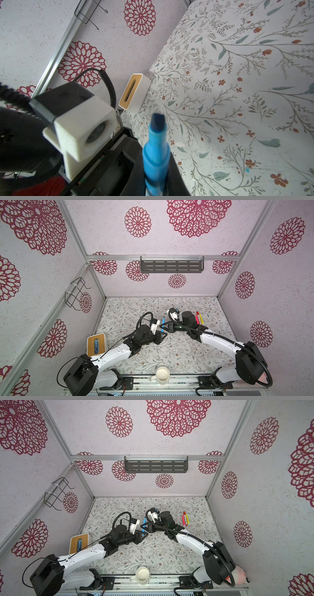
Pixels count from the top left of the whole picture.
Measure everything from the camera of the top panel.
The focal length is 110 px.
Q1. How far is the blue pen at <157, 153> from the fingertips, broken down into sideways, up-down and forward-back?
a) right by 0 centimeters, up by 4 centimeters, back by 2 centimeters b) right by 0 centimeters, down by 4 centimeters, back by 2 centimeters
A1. a

